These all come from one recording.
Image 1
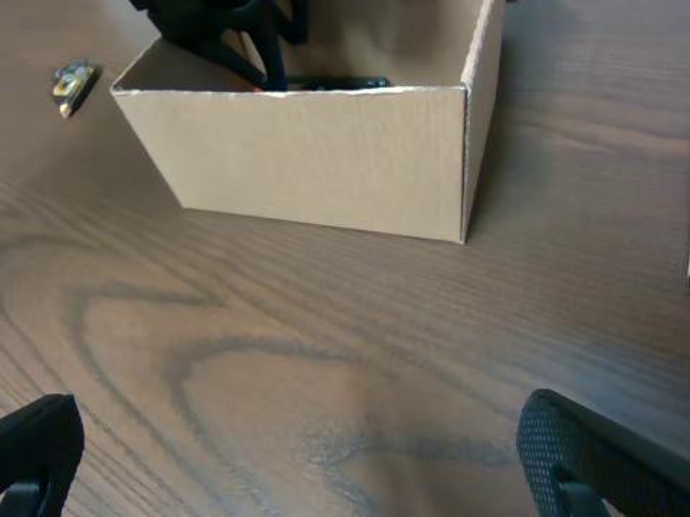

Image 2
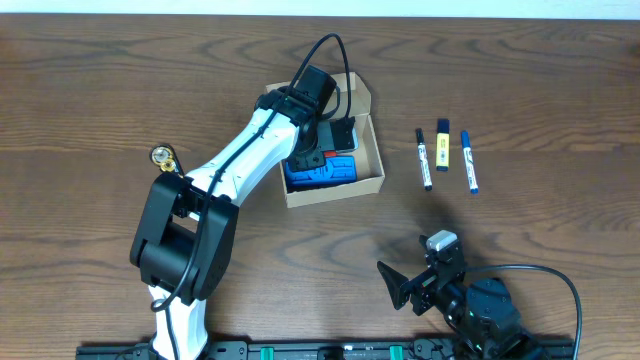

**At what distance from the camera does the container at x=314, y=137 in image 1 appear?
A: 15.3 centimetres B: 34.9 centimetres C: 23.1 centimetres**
C

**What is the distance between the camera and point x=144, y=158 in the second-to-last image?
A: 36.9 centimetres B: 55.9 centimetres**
A

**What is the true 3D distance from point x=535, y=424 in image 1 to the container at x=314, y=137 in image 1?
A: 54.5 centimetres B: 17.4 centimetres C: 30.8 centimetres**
B

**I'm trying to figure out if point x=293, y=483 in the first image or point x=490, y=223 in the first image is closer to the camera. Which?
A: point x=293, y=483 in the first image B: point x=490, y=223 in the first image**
A

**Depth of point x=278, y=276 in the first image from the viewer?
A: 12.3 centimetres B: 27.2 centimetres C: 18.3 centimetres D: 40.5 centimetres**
B

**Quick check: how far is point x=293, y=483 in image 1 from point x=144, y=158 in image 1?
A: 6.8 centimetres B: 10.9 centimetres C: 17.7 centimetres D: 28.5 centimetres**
D

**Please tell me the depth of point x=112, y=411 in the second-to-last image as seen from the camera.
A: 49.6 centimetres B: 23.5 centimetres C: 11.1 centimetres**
B

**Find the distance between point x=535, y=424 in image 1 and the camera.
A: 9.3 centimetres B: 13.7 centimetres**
A

